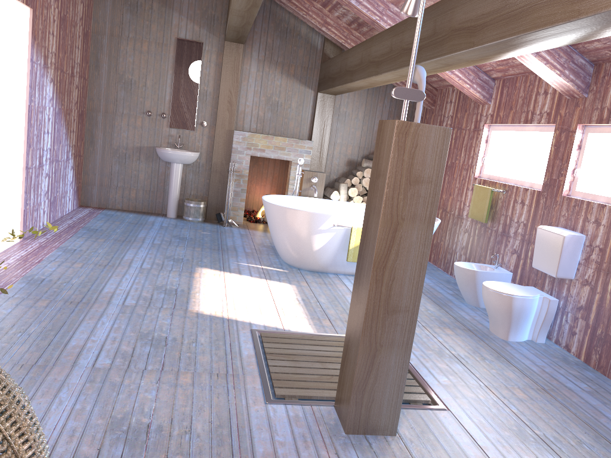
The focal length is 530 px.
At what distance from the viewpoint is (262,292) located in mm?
4523

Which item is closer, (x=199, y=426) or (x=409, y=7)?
(x=199, y=426)

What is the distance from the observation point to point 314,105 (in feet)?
24.9

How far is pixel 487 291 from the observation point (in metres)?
4.16

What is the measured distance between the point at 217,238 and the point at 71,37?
9.35 feet

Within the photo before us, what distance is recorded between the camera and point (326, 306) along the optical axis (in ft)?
14.4

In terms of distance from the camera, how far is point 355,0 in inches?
207

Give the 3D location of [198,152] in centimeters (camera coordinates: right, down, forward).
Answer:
(-145, -104, 717)

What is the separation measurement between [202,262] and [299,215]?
1.06m

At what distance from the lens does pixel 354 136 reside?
7794mm

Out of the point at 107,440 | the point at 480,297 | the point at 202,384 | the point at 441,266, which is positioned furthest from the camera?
the point at 441,266

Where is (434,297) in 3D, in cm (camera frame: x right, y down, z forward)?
(125, 66, 513)

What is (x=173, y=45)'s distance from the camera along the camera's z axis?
712 cm

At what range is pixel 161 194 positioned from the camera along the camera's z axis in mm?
7474

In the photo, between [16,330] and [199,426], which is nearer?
[199,426]

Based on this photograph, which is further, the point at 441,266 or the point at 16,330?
the point at 441,266

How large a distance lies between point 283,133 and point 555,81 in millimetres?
4088

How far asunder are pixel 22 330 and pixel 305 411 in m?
1.78

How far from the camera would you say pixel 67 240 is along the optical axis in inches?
211

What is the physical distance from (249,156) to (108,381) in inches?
197

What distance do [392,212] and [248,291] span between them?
2.40 meters

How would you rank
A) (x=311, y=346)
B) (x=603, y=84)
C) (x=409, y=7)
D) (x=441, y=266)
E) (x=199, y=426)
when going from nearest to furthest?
(x=199, y=426) → (x=409, y=7) → (x=311, y=346) → (x=603, y=84) → (x=441, y=266)

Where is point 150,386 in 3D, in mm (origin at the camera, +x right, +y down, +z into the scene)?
(-795, 804, 2705)
